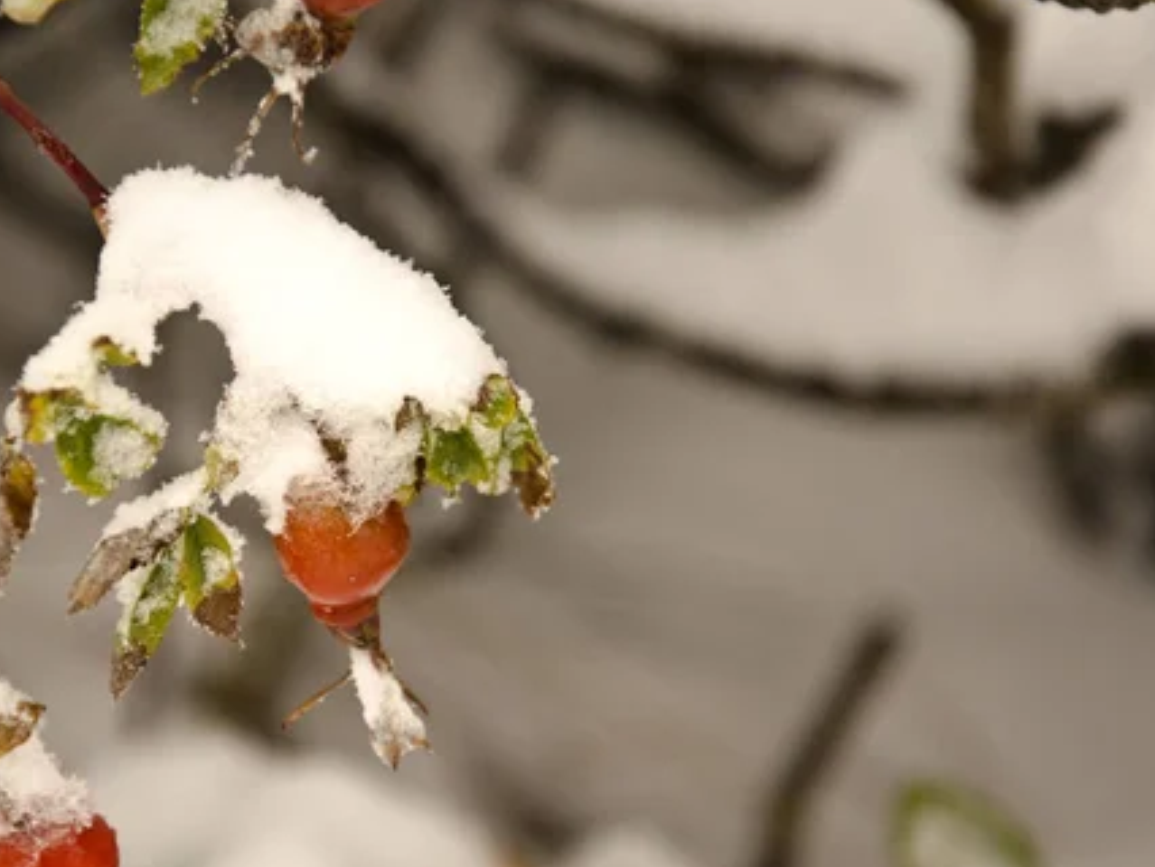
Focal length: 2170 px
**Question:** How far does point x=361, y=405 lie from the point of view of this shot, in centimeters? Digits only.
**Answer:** 18.4

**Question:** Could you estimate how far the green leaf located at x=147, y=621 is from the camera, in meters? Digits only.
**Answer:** 0.187

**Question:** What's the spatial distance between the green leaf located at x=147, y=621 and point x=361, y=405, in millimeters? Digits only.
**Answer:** 27

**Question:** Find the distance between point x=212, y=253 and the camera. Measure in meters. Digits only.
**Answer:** 0.187

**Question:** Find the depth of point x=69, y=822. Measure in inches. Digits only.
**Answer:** 7.9

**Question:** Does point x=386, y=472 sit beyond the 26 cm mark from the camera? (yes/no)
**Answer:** No

